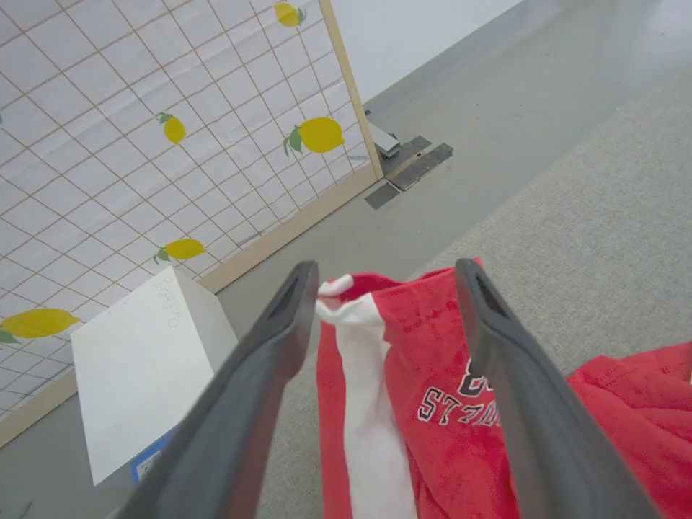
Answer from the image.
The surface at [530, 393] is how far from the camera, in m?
Estimated at 0.063 metres.

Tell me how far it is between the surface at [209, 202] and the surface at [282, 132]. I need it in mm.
Looks like 181 millimetres.

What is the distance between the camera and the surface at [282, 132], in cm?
Estimated at 62.8 centimetres.

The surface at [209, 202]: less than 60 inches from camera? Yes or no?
yes

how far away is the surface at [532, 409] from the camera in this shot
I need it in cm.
Around 6.1 centimetres.

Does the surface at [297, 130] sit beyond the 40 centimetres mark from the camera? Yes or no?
yes

